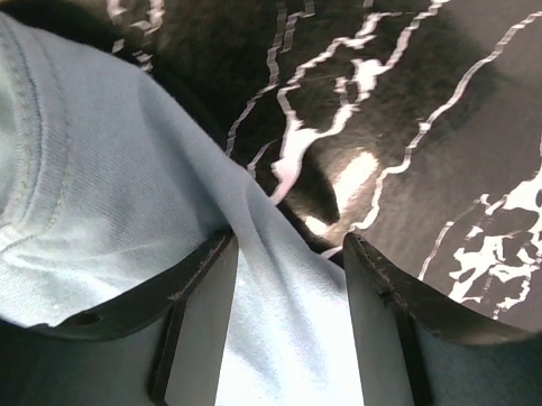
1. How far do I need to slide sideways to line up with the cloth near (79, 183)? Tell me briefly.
5.9 centimeters to the left, roughly.
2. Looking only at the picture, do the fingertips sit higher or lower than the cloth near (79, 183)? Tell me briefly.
The fingertips are lower in the picture.
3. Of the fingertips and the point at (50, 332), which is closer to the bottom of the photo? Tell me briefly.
The point at (50, 332) is nearer the bottom of the photo than the fingertips.
